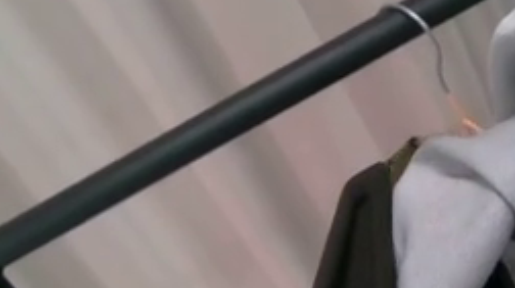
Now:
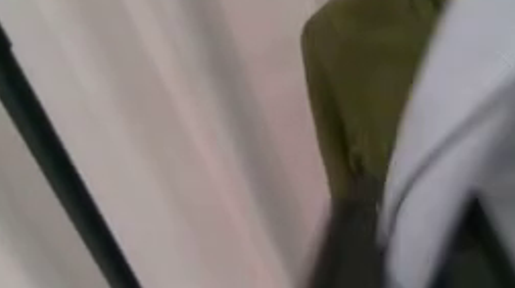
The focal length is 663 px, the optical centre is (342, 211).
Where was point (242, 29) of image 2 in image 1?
[311, 178]
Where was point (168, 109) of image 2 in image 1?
[253, 264]
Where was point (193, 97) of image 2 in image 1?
[274, 249]
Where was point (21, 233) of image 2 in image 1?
out of view
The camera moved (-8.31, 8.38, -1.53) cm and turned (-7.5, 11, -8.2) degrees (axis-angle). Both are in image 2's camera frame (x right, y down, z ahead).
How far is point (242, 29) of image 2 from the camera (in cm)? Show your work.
Same point in image 1: (311, 178)
Lens distortion: small
With the camera's turn undone = (311, 178) rotated by (7.5, -11, 8.2) degrees = (191, 74)
Shift in x = 191 - 242 = -51 px
Pixels from centre = 191 - 342 = -151 px
Depth = (focal length * move right - pixels from centre * move ahead) / shift = (663 * (-8.31) - (-151) * (-1.53)) / (-51) = (-5509.53 - 231.03) / (-51) = -5740.56 / (-51) = 112.6 cm
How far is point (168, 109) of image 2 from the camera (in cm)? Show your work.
Same point in image 1: (253, 264)
Lens distortion: small
With the camera's turn undone = (253, 264) rotated by (7.5, -11, 8.2) degrees = (118, 154)
Shift in x = 118 - 168 = -50 px
Pixels from centre = 118 - 342 = -224 px
Depth = (focal length * move right - pixels from centre * move ahead) / shift = (663 * (-8.31) - (-224) * (-1.53)) / (-50) = (-5509.53 - 342.72) / (-50) = -5852.25 / (-50) = 117.0 cm
